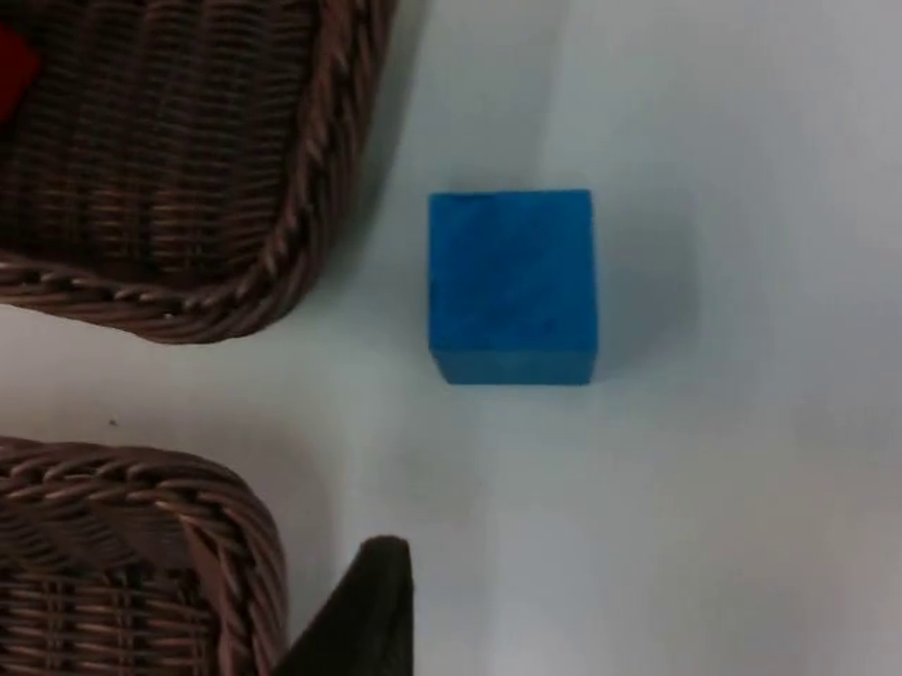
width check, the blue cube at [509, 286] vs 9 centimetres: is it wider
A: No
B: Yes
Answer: A
